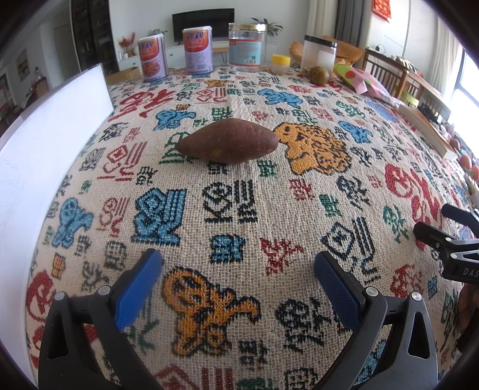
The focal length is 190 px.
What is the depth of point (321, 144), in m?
0.188
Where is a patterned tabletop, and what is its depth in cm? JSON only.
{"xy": [374, 168], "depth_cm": 16.7}
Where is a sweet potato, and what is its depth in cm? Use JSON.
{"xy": [227, 141], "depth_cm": 13.9}
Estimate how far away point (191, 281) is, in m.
0.104
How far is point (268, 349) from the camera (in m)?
0.078
